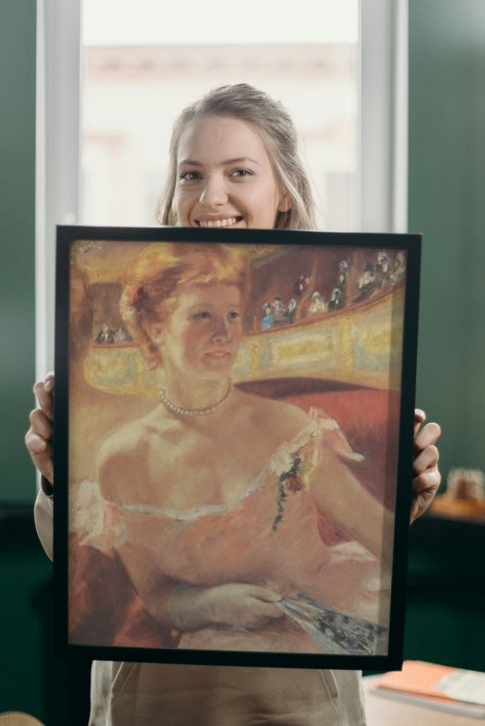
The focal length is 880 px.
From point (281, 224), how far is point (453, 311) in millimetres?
1545

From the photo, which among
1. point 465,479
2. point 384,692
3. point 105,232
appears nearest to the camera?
point 105,232

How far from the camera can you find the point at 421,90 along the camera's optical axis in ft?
8.64

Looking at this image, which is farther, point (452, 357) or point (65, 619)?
point (452, 357)

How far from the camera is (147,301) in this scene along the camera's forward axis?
0.98 metres

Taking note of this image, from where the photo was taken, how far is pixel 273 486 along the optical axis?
3.24ft

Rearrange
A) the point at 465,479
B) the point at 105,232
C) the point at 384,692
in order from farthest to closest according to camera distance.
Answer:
the point at 465,479 → the point at 384,692 → the point at 105,232

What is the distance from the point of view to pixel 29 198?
8.52 feet

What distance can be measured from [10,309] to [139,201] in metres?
0.52

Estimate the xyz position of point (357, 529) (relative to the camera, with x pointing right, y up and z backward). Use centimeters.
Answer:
(13, -19, -99)

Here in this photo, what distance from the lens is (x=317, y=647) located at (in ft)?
3.19

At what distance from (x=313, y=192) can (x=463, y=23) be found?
1640 mm

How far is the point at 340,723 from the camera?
108 cm

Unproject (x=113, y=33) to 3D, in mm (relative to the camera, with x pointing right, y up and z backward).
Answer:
(-388, 991, -2686)

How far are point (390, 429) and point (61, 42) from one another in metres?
2.09

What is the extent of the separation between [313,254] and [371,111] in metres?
1.87

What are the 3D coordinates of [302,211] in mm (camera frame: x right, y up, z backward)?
(84, 210, -1231)

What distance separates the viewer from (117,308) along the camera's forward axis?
97 cm

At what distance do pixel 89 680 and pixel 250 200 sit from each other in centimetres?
176

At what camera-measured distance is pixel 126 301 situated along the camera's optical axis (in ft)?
3.20

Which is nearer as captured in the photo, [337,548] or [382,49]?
[337,548]

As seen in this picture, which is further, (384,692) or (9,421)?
(9,421)

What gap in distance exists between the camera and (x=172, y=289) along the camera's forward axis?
97cm
